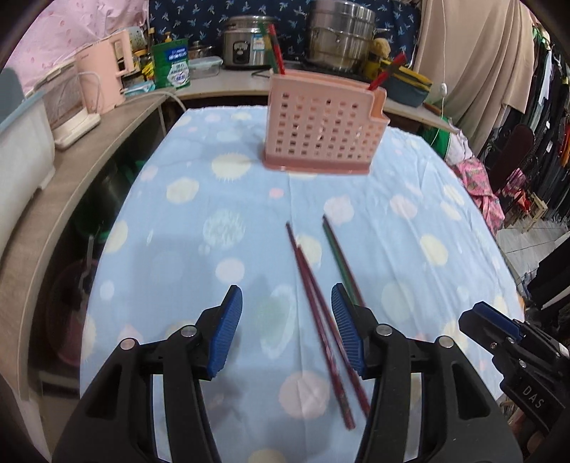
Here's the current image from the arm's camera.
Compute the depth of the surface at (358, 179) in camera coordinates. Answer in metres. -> 0.335 metres.
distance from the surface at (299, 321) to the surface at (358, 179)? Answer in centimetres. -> 24.3 centimetres.
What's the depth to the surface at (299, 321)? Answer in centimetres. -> 19.6 centimetres.
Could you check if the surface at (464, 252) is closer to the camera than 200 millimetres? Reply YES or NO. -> NO.
